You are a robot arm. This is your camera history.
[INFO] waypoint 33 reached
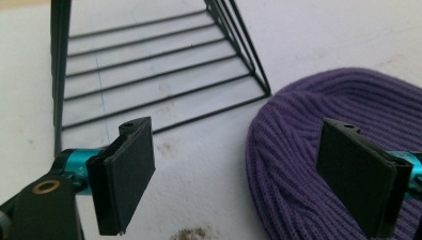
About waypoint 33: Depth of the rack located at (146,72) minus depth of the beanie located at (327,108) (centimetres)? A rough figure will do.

Approx. 5 centimetres.

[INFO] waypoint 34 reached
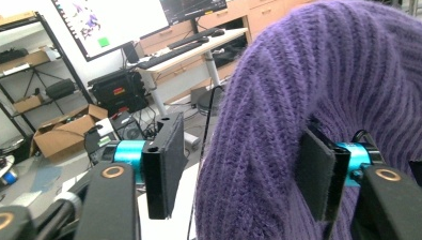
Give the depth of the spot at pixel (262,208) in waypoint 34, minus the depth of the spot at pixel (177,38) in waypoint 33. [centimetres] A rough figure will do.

-16 centimetres.

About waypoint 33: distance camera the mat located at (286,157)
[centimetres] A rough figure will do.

Approx. 16 centimetres.

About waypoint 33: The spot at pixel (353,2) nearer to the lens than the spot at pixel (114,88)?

No.

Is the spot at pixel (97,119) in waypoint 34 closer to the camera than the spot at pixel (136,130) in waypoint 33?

No.

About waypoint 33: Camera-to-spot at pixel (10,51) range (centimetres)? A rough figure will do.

Approx. 25 centimetres.

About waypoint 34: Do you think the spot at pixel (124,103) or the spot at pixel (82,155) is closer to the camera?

The spot at pixel (82,155).

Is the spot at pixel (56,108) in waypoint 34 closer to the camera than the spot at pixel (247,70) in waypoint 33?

No.

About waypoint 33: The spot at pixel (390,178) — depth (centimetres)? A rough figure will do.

Approx. 6 centimetres.

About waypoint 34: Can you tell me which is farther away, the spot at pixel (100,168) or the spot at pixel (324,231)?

The spot at pixel (324,231).

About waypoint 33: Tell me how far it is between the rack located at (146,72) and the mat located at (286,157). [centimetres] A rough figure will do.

Approx. 16 centimetres.

